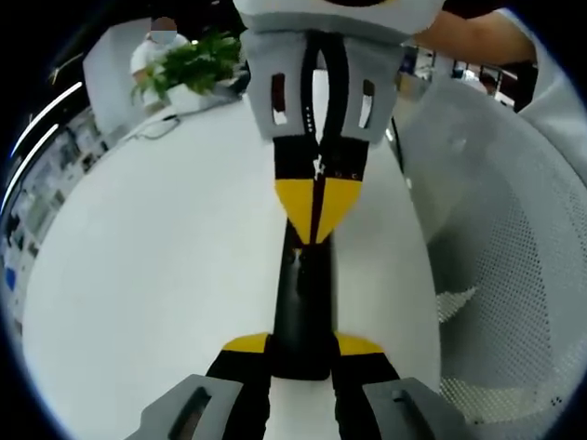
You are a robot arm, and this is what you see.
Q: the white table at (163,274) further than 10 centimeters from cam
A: Yes
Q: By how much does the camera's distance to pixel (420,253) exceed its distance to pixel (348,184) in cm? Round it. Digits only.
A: 5
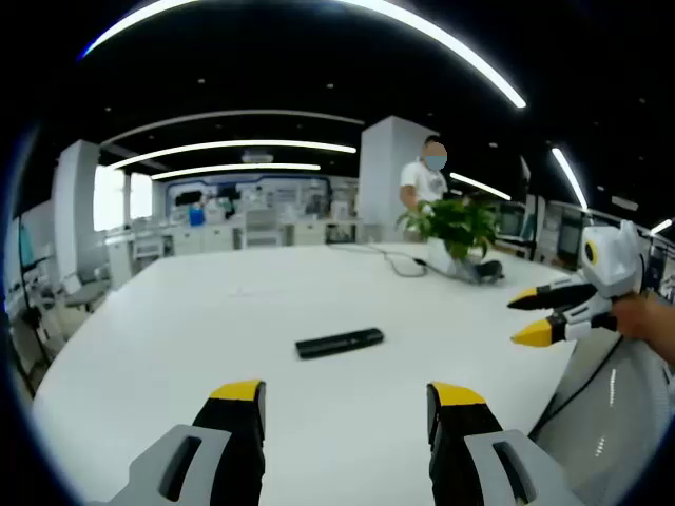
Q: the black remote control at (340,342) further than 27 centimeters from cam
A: Yes
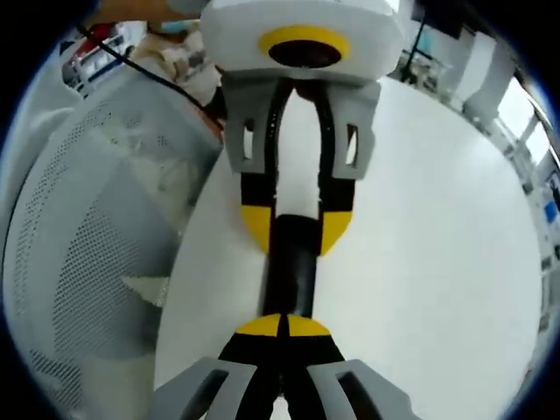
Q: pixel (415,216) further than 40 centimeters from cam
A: No
